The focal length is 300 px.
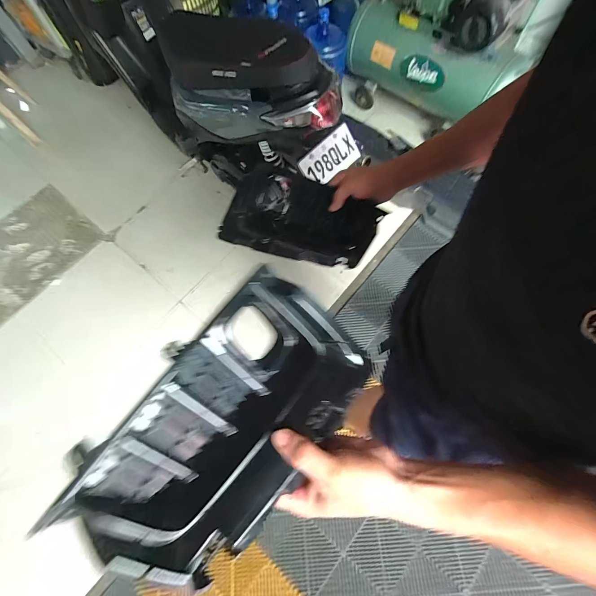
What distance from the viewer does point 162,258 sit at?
5.174 ft

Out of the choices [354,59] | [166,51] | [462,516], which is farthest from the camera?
[354,59]

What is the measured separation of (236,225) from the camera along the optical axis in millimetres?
536

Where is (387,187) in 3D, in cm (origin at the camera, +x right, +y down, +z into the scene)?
(15.0, -18.6, 51.0)

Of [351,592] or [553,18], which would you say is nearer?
[351,592]

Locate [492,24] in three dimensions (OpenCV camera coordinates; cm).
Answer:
(72.4, -101.6, 112.5)

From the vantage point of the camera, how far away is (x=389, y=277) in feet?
4.827

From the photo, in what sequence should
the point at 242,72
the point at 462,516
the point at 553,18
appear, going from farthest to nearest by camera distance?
the point at 553,18, the point at 242,72, the point at 462,516

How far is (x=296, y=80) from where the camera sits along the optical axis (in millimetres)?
815

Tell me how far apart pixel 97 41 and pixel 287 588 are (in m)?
2.270

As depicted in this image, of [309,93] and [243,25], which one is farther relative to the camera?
[243,25]

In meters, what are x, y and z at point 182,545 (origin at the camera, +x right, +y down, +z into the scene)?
(-0.090, 0.194, 0.237)

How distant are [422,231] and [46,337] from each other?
198.4 centimetres

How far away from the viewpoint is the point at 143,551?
8.83 inches

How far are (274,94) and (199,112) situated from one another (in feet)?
1.217

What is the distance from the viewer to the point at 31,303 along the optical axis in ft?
4.919

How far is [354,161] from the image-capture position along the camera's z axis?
107.7cm

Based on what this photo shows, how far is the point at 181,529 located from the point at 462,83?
1887mm

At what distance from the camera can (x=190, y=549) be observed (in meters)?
0.236

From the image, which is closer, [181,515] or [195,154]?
[181,515]

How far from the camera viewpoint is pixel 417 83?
4.878 feet

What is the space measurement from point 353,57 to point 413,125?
490 mm

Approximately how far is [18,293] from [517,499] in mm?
2080
